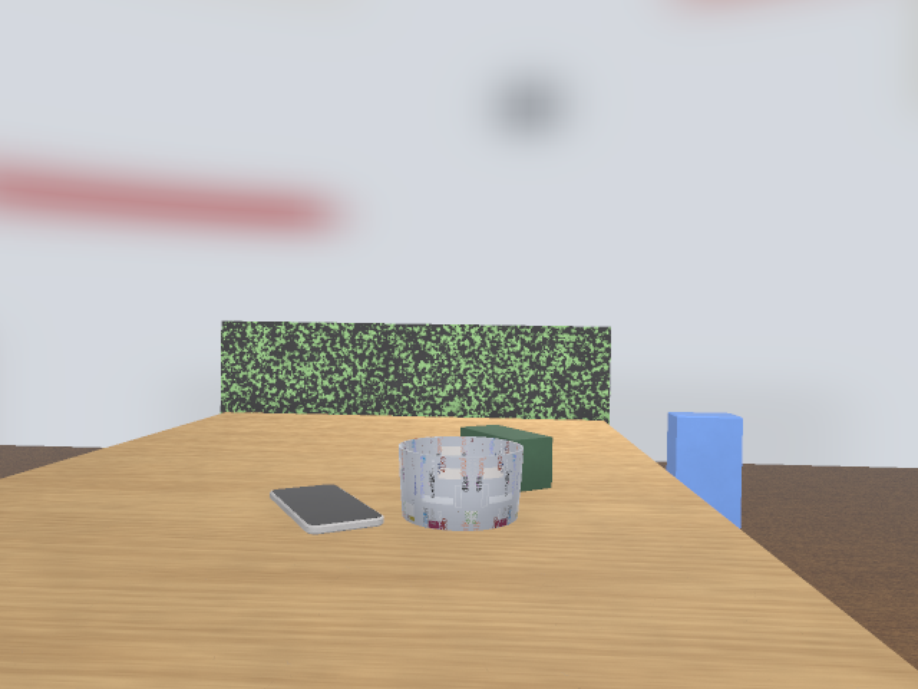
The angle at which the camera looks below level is 1°.
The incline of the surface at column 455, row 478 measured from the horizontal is 87°.
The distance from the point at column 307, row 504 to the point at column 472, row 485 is 17.5 cm.
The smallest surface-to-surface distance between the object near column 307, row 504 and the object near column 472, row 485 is 2.3 cm.
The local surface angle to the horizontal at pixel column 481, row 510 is 85°.
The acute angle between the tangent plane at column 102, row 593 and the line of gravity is 90°.
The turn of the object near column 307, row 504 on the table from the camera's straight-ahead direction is 29°.
